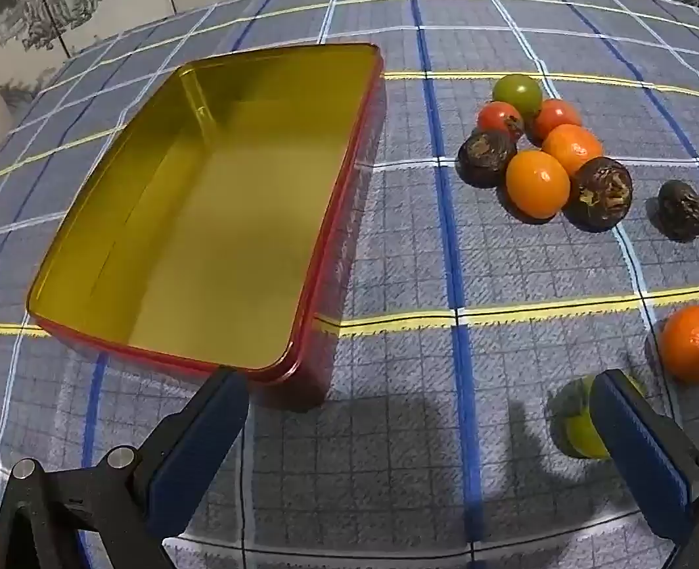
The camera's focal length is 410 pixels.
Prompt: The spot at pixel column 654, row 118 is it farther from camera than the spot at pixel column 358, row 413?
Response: Yes

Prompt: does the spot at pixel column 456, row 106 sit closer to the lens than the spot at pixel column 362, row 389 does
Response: No

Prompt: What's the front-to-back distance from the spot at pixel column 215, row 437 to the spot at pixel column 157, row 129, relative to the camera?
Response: 7.4 inches

